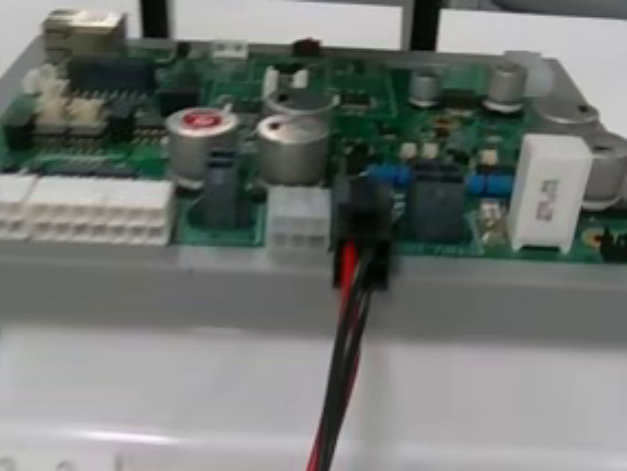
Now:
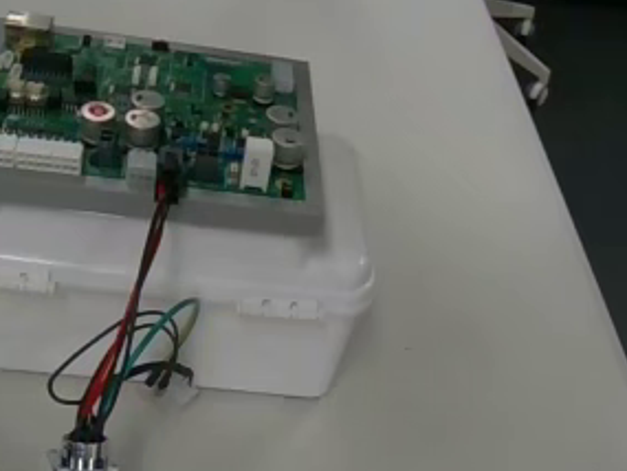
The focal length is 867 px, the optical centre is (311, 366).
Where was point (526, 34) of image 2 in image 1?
out of view
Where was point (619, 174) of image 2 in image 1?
out of view
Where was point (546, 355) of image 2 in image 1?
out of view
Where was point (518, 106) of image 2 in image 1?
out of view
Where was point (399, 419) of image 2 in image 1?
out of view
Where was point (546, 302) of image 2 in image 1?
out of view
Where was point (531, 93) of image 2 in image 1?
out of view
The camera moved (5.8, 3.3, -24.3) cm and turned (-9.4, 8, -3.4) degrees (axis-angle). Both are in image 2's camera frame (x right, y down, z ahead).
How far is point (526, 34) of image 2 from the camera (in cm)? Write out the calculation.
Match in image 1: out of view, so can't triangulate
Depth by eye ≈ 259.3 cm
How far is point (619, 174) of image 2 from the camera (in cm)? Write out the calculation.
Match in image 1: out of view, so can't triangulate
Depth by eye ≈ 218.9 cm
